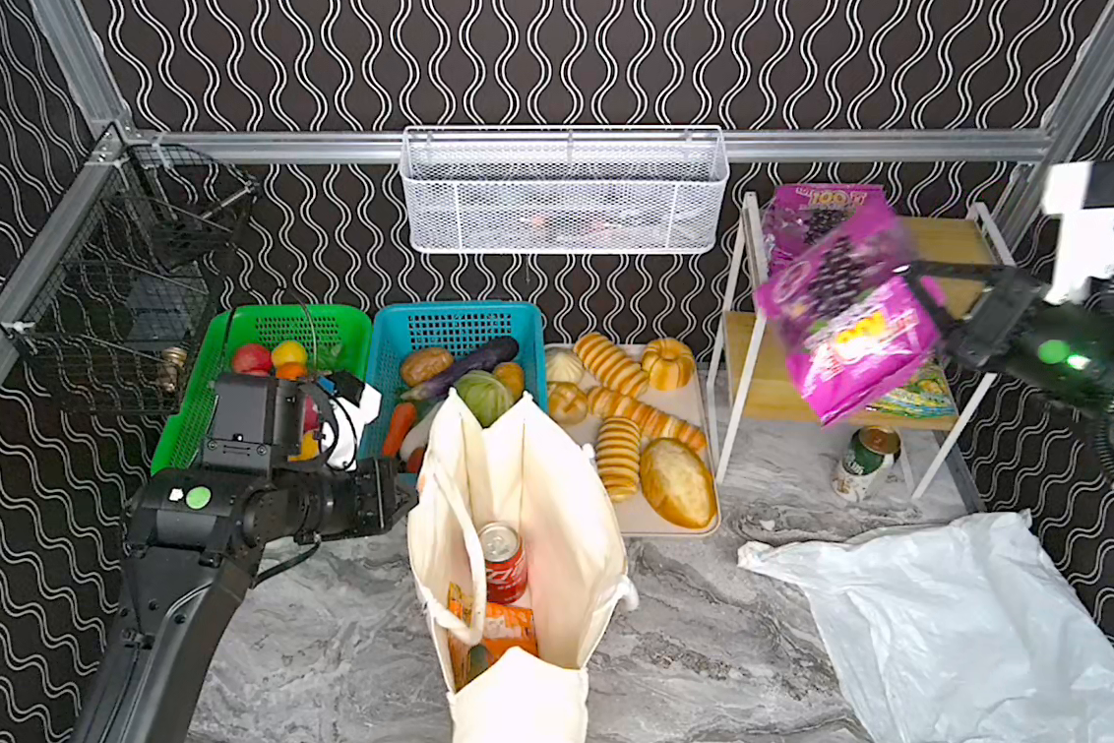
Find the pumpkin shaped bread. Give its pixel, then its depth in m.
(668, 363), 1.174 m
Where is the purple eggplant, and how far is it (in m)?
(501, 349), 1.175 m
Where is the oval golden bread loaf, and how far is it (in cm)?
(675, 478), 102.2 cm
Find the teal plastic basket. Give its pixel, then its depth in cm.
(398, 329), 117.3 cm
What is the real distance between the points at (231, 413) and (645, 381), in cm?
75.9
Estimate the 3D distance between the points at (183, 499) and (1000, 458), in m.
1.096
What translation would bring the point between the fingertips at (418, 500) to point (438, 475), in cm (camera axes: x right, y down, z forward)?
1.6, -2.3, 2.3
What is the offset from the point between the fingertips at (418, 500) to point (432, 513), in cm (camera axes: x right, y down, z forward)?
0.9, 1.6, 3.5
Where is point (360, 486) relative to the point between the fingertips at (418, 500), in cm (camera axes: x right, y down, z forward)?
-3.4, -1.9, -9.5
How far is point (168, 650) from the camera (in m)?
0.433
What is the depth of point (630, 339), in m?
1.232
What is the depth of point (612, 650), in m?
0.923
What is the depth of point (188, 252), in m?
0.938
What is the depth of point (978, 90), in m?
0.915
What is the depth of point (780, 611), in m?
0.958
